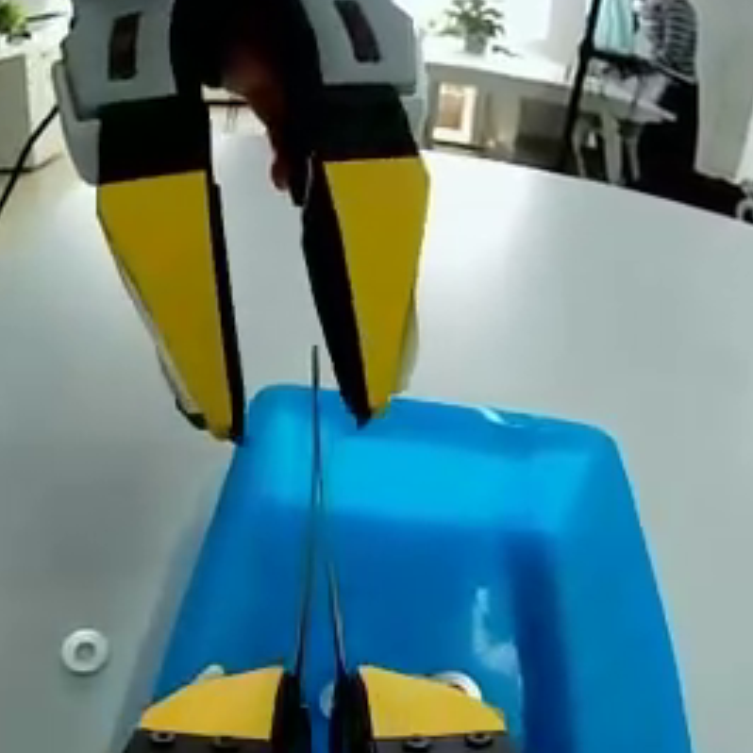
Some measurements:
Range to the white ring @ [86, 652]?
166 mm
